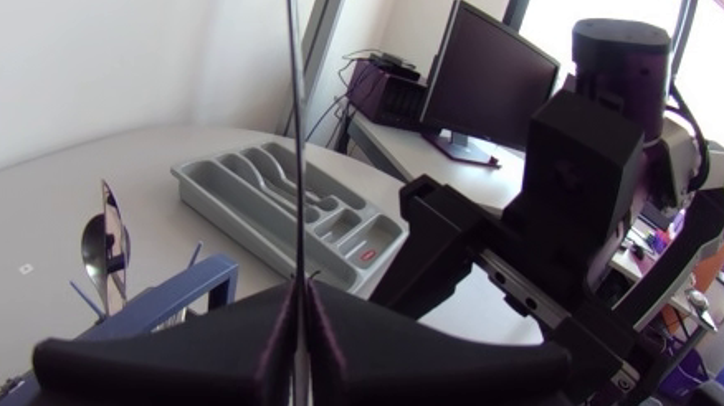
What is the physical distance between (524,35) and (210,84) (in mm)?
1883

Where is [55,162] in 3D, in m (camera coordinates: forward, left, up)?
(0.522, 0.564, 0.073)

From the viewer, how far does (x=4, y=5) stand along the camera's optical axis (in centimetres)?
31.6

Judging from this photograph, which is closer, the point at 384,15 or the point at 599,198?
the point at 599,198

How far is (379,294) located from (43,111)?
0.715 metres

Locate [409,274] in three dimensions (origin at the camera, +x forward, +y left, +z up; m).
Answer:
(0.155, -0.020, -0.030)

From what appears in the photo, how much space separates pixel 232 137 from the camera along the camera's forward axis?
0.879 m

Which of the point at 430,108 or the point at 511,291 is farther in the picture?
the point at 430,108

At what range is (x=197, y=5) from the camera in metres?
0.739

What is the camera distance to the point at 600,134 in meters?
0.129

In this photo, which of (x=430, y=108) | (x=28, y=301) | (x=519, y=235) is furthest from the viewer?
(x=430, y=108)

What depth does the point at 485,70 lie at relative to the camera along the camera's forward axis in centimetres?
126.5

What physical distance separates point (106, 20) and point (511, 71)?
134.5cm

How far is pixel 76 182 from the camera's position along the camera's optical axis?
1.672 feet

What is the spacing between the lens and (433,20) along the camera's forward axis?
1.994 m

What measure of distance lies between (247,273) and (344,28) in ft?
4.688

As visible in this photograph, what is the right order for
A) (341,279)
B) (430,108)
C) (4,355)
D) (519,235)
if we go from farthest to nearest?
(430,108)
(341,279)
(4,355)
(519,235)

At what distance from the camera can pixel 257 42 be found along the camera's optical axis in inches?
40.75

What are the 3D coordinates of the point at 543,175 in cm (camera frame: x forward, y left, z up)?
(15.1, -8.0, 1.1)

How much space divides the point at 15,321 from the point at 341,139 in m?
1.436

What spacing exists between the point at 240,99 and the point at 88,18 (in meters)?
0.623

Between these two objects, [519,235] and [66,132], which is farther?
[66,132]

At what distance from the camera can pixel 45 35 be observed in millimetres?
424
